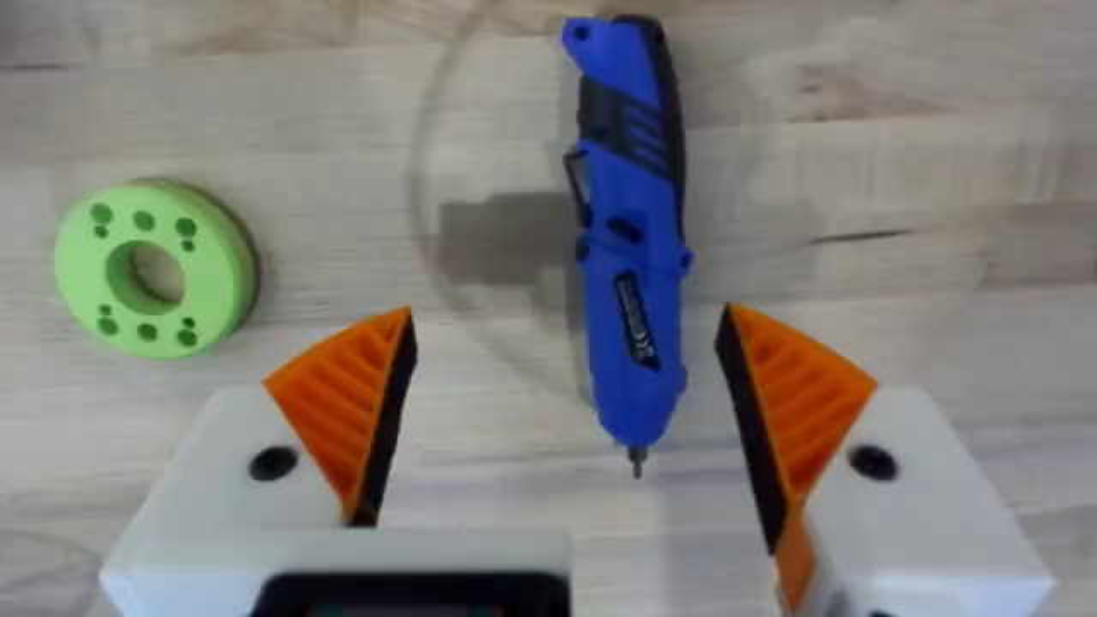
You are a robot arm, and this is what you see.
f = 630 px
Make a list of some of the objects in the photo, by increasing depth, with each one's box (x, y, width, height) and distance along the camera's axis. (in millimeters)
blue electric screwdriver: [562, 15, 130, 463], 275 mm
green plastic ring: [55, 180, 202, 178], 297 mm

